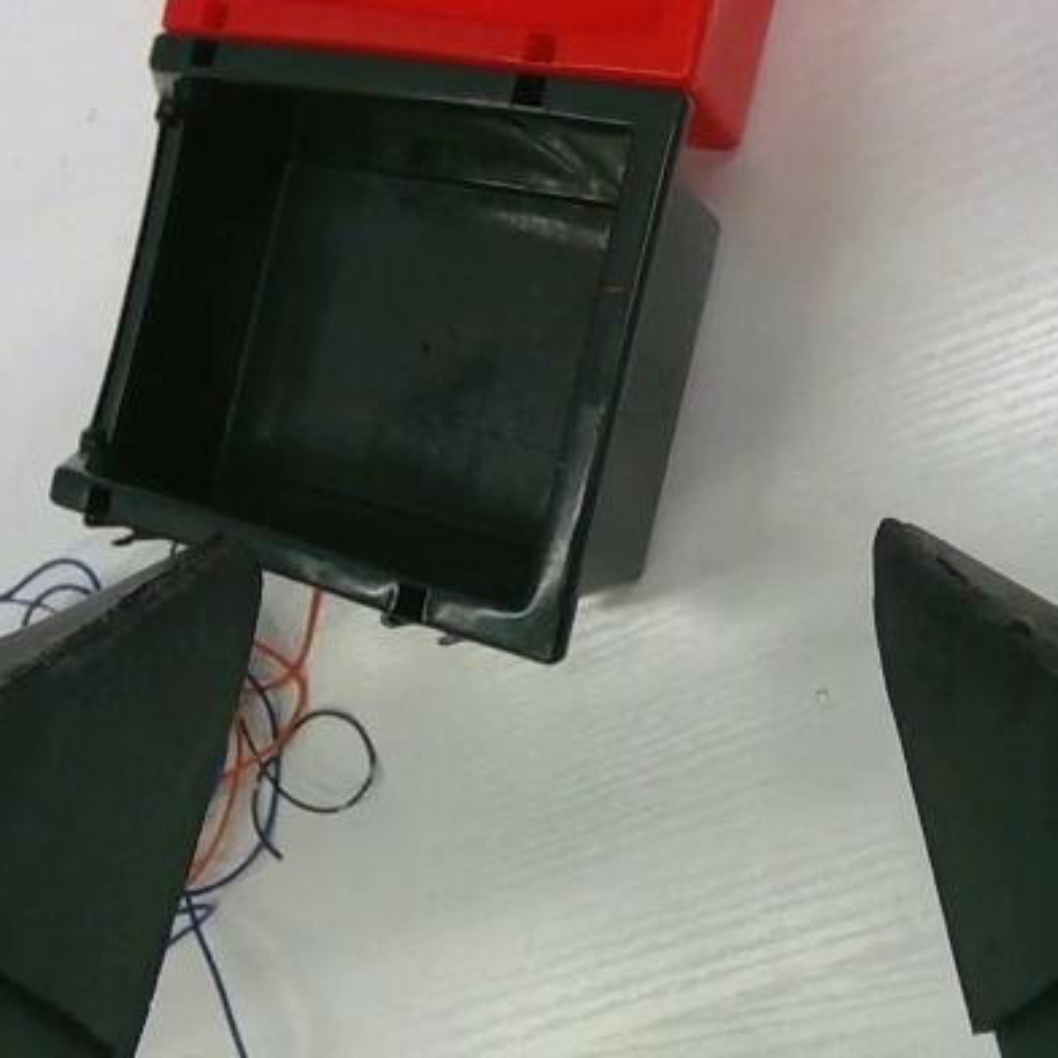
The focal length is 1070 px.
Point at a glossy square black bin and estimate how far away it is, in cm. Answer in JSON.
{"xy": [406, 344], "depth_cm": 31.6}
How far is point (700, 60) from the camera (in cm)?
21.6
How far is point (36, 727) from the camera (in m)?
0.091
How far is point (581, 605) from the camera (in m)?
0.293
